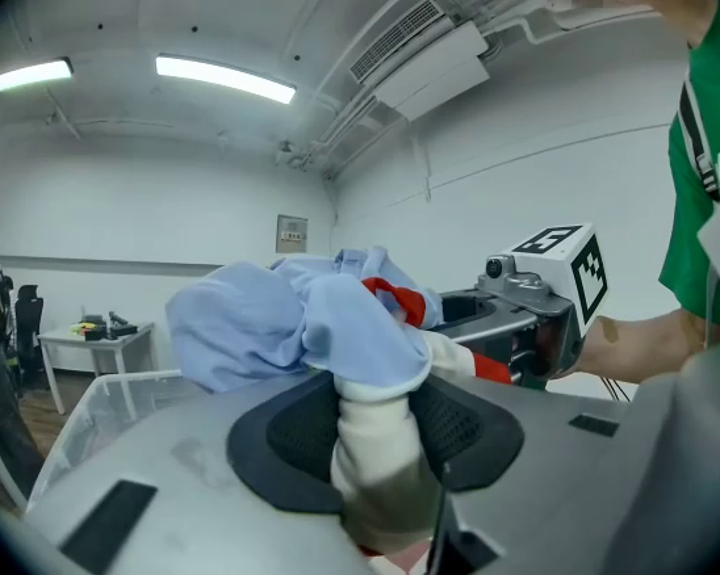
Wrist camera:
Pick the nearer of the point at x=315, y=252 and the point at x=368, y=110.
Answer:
the point at x=368, y=110
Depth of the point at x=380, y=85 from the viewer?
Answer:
around 1.18 m
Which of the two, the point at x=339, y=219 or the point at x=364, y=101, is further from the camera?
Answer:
the point at x=339, y=219
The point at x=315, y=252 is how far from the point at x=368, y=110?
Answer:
around 2.06 m
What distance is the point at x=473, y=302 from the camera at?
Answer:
around 0.17 m
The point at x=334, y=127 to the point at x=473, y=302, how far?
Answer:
around 2.68 m
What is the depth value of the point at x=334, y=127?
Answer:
around 1.97 m
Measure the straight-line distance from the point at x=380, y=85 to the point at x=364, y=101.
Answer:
around 0.46 m
